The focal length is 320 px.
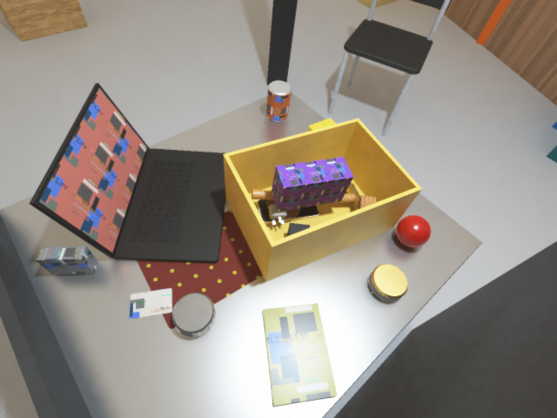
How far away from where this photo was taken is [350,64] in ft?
8.248

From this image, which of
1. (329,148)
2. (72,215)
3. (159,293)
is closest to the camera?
(72,215)

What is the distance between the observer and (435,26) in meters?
1.827

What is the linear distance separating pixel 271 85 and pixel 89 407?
0.913 metres

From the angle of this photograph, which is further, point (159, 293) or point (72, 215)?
point (159, 293)

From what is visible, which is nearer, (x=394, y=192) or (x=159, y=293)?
(x=159, y=293)

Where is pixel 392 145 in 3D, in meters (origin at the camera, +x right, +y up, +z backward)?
(0.716, 0.398, -2.007)

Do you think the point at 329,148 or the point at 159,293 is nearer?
the point at 159,293

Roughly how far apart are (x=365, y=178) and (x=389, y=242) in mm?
186

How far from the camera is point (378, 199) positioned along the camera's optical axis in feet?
2.855

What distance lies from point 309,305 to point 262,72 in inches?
80.21

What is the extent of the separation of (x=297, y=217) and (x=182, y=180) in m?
0.329

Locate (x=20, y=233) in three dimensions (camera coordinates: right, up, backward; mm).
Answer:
(-608, -58, -750)

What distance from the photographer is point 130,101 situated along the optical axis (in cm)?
200.9

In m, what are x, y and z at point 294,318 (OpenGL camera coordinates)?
(0.035, -0.235, -0.686)

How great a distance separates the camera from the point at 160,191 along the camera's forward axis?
33.28 inches

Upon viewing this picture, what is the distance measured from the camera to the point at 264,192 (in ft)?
2.649

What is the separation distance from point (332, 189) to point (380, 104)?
174.0cm

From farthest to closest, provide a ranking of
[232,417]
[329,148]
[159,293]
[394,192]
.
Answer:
[329,148]
[394,192]
[159,293]
[232,417]

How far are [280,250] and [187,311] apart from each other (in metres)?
0.229

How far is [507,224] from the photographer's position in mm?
1730

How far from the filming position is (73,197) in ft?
2.097

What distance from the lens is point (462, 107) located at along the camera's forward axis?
232.5cm
